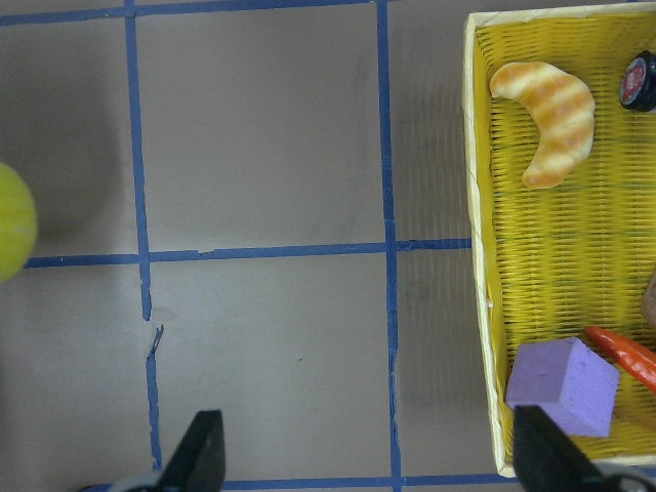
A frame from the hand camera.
From where the picture was taken, the tape near (x=77, y=260) is about 47.6 centimeters away.
The distance separating the tape near (x=77, y=260) and pixel (x=619, y=138) is roughly 53.9 centimeters.
In the real scene, pixel (x=344, y=16) and pixel (x=350, y=80) are separated by 6.0 centimeters, point to point.
Relative to the camera, pixel (x=595, y=344) sits at a depth of 45.6 centimeters.
